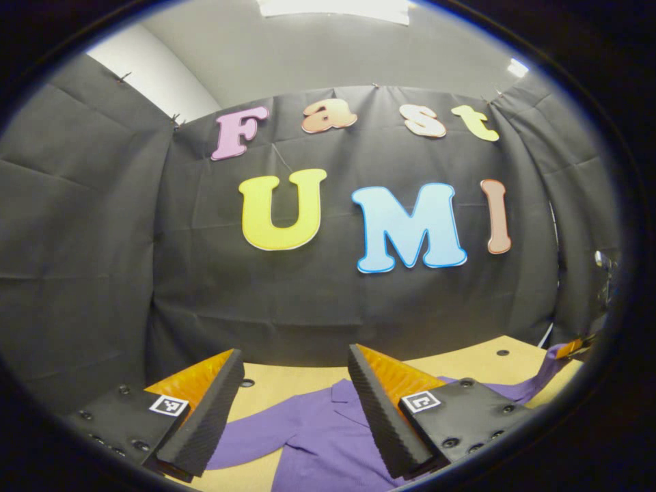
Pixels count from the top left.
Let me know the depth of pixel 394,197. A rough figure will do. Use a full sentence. The distance from the camera to pixel 394,197 is 75 centimeters.
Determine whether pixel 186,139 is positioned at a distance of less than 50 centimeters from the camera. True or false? False
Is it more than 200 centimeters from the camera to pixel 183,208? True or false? False
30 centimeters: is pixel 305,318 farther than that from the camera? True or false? True
